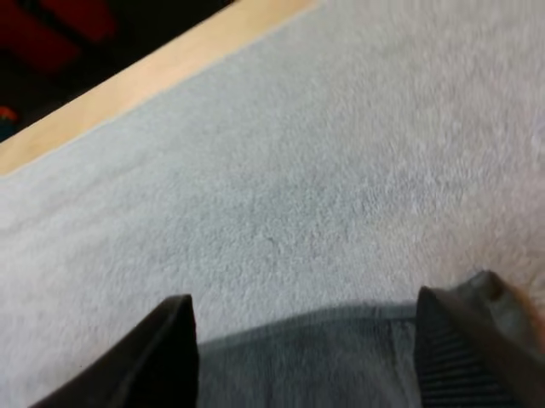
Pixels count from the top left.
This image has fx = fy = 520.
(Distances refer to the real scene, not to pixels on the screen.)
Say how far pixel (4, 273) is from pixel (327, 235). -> 306 millimeters
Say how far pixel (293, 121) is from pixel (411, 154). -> 82 millimeters
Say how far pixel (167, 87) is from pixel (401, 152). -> 201 millimeters
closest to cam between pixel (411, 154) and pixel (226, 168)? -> Pixel (411, 154)
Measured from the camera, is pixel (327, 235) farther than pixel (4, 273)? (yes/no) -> No
